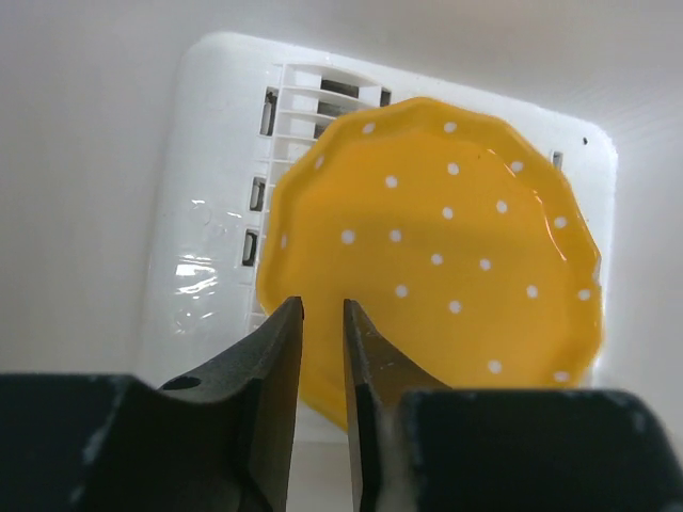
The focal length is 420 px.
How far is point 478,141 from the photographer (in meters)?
0.24

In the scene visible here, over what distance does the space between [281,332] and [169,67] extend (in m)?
0.20

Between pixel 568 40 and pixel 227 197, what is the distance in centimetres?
20.5

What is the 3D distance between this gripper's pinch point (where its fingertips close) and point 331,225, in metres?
0.08

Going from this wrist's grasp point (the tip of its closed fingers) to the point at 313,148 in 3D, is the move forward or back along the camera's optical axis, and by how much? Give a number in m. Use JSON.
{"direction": "forward", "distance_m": 0.067}

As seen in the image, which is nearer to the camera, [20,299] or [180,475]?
[180,475]

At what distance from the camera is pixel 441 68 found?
25.9cm

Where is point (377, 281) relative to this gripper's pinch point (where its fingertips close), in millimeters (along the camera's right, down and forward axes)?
(26, -5, 81)

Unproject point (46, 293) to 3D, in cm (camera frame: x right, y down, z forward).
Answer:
(-17.1, 2.0, 24.0)

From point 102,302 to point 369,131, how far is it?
185mm

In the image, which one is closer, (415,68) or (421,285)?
(421,285)

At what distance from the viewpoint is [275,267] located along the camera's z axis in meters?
0.21

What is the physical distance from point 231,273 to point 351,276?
6.9 centimetres

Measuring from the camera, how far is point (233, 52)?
0.24 metres

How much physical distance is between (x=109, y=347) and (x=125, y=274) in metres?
0.04

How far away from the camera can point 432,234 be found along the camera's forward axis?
0.24 meters

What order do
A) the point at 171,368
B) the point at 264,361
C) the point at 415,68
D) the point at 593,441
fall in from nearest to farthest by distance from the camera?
the point at 593,441
the point at 264,361
the point at 171,368
the point at 415,68

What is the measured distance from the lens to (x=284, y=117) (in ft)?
0.80

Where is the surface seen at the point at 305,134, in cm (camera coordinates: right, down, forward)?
(-2.0, -7.3, 24.8)

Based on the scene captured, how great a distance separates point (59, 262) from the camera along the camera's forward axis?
24.2 cm

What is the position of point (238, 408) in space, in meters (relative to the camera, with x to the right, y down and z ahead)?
(-0.014, 0.020, 0.057)

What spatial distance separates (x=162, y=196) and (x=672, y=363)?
0.32 metres

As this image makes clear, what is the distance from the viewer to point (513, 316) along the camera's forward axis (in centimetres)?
24.5

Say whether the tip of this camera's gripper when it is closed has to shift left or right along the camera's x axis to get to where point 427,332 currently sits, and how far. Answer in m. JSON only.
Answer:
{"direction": "right", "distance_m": 0.055}

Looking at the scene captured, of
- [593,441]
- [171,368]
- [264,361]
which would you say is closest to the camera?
[593,441]

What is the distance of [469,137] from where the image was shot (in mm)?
241

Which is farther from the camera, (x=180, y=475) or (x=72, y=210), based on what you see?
(x=72, y=210)
